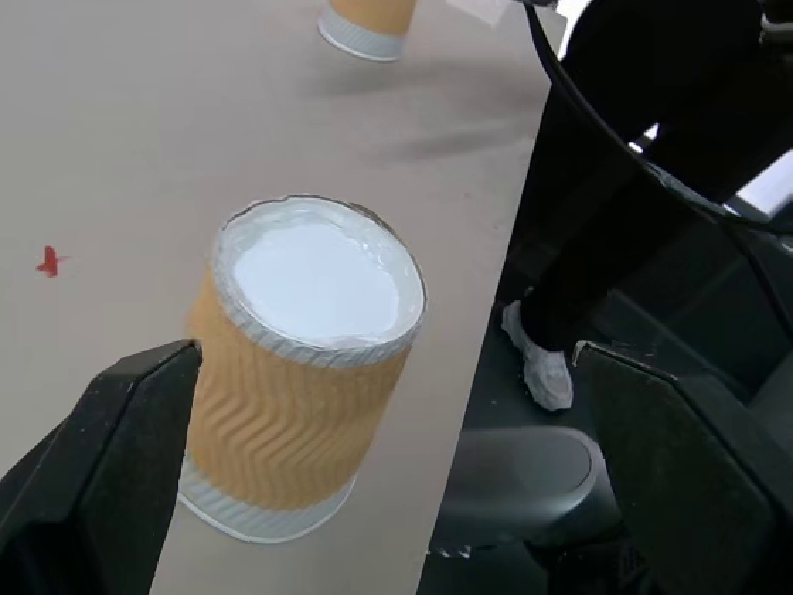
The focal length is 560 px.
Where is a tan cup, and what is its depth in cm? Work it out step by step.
Position in the image: (366, 17)
Edges: (319, 21), (409, 21)
Span in pixels = 409 − 319 = 90 px
Physical span ≈ 6.7 cm
Distance from the camera = focal length × physical span / span in pixels = 560 × 6.7 / 90 = 41.7 cm
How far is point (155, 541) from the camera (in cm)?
8.1
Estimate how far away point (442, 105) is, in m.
0.397
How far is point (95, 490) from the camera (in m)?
0.063
